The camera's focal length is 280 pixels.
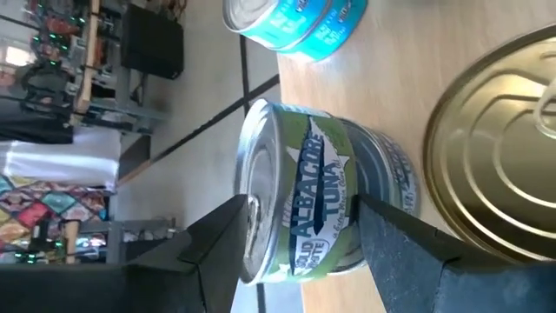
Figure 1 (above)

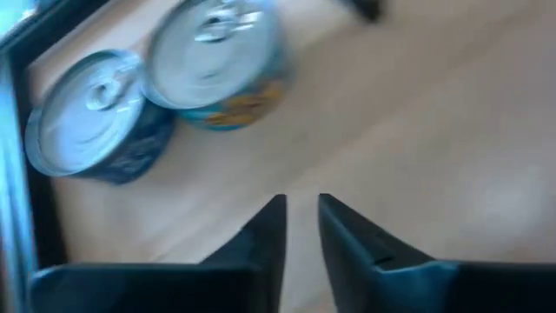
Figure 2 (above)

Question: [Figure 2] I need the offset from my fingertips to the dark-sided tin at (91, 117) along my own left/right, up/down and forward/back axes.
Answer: left by 4.9 in / up by 0.8 in / forward by 2.8 in

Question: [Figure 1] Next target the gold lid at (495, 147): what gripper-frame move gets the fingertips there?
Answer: right by 3.3 in / up by 0.7 in / forward by 0.8 in

